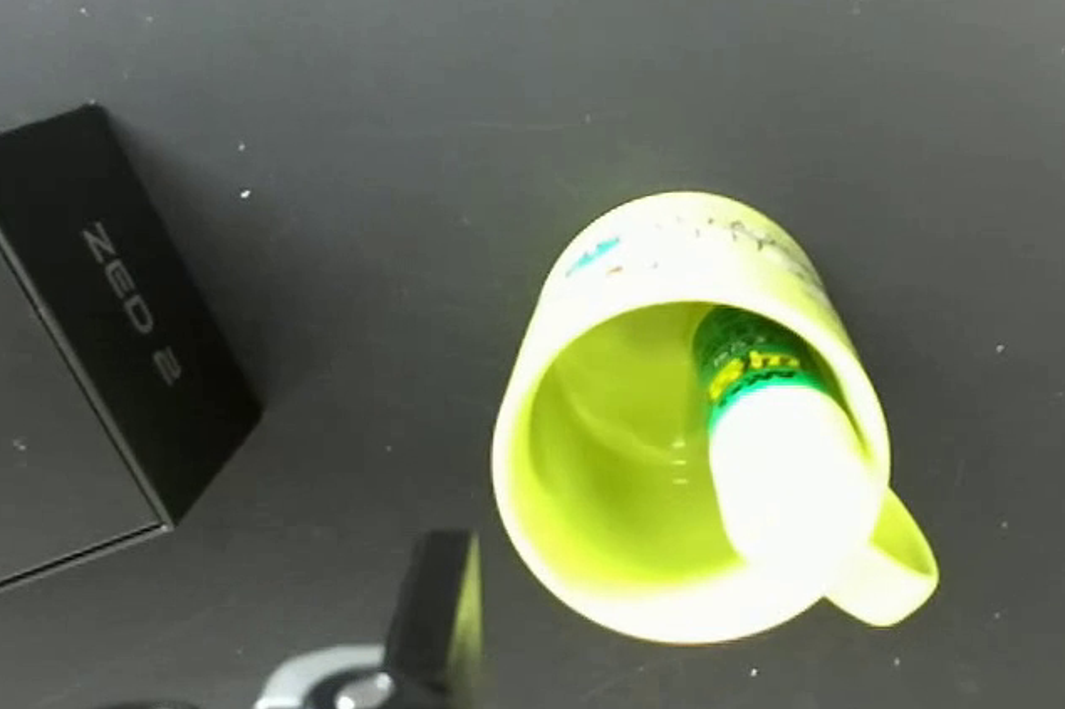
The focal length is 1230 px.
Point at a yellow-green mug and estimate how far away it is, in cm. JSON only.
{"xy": [597, 451], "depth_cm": 35.3}
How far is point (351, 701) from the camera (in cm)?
11.3
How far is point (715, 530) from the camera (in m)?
0.321
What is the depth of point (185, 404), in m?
0.334
